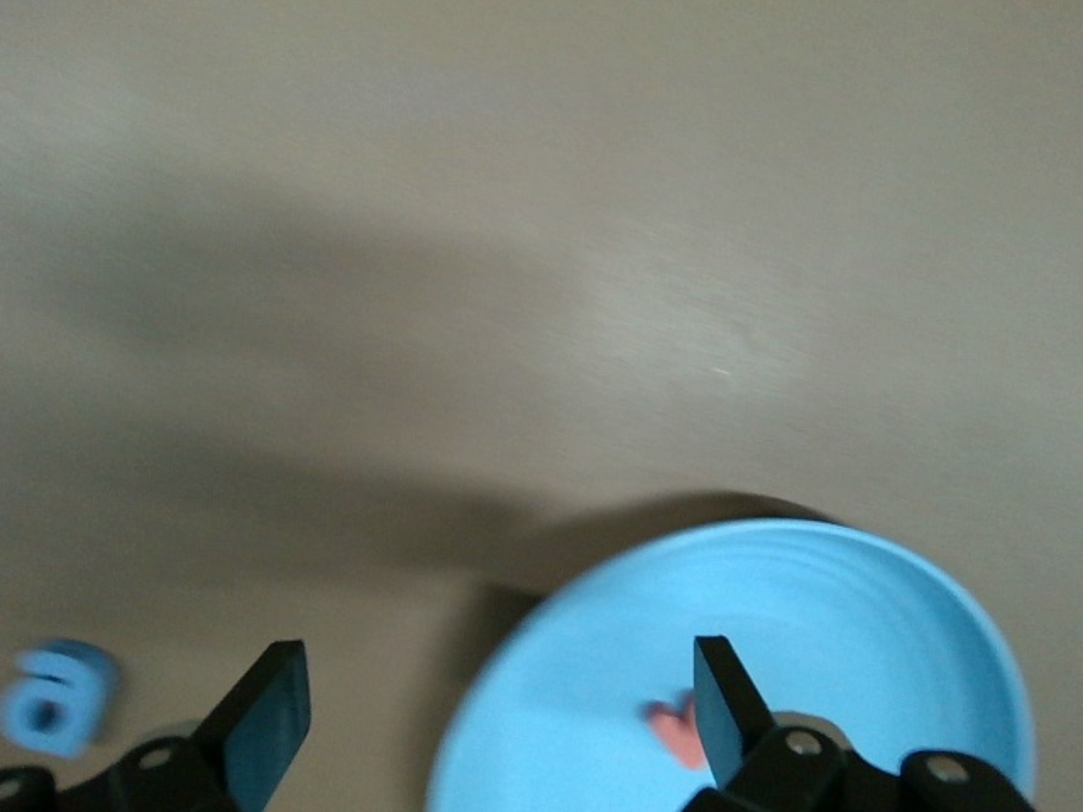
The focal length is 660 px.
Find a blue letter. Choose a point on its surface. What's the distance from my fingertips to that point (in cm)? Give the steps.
Where the fingertips would meet: pixel (502, 646), depth ≈ 16.4 cm
Blue letter: pixel (61, 694), depth ≈ 19.7 cm
Ahead = object depth - fingertip depth = 19.7 - 16.4 = 3.3 cm
Right of the fingertips ≈ -13.6 cm
Down from the fingertips ≈ 2.7 cm
Distance = √(ahead² + right² + down²) = √(3.3² + (-13.6)² + 2.7²) = 14.3 cm
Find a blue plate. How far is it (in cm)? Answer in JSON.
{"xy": [813, 608], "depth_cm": 21.8}
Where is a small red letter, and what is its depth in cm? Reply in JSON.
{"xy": [674, 731], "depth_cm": 21.6}
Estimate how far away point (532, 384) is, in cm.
20.4
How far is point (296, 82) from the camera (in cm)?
18.4
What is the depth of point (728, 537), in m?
0.209
